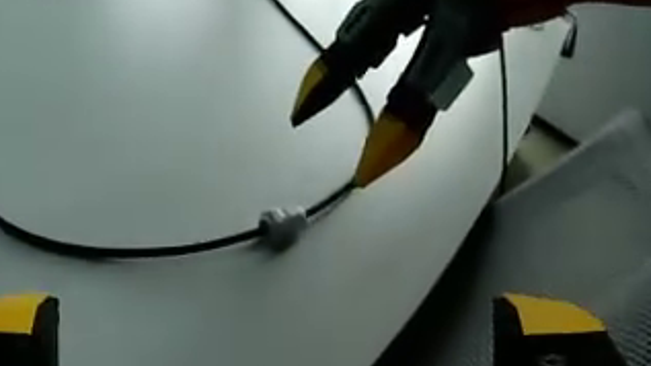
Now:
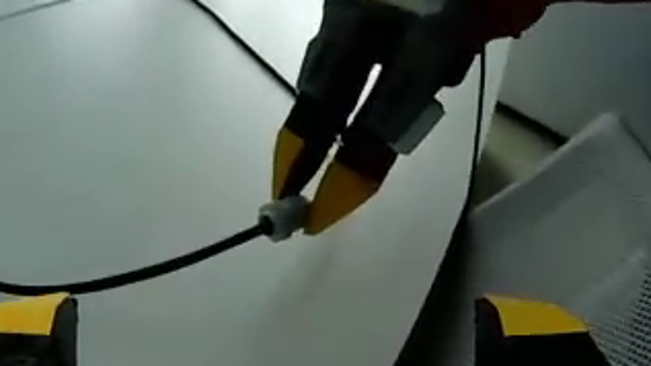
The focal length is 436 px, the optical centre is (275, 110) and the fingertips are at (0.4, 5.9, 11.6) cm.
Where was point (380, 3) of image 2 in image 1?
out of view
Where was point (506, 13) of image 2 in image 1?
[525, 5]
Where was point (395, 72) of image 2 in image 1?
[429, 39]
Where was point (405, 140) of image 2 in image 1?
[441, 94]
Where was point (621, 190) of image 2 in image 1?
[641, 185]
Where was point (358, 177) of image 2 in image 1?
[404, 128]
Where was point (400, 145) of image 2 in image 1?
[438, 99]
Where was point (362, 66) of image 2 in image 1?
[398, 28]
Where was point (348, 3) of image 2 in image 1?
out of view
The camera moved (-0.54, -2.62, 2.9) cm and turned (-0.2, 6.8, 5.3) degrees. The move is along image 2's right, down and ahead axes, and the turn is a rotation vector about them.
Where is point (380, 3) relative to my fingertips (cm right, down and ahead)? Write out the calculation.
Match in image 1: out of view, so can't triangulate
Estimated depth ≈ 21.9 cm
Right of the camera ≈ 5.5 cm
Down from the camera ≈ -5.6 cm
Offset = (right, down, depth) - fingertips = (5.5, -5.6, 21.9) - (0.4, 5.9, 11.6) = (5.1, -11.5, 10.3) cm
Would closing now pinch that exact spot? no
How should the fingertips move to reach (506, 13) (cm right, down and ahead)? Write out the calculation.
Match in image 1: (525, 5)
Lens distortion: too large to triangulate
Estimated depth ≈ 20.2 cm
Right of the camera ≈ 12.1 cm
Down from the camera ≈ -5.1 cm
Offset = (right, down, depth) - fingertips = (12.1, -5.1, 20.2) - (0.4, 5.9, 11.6) = (11.7, -11.0, 8.6) cm
Would closing now pinch that exact spot? no
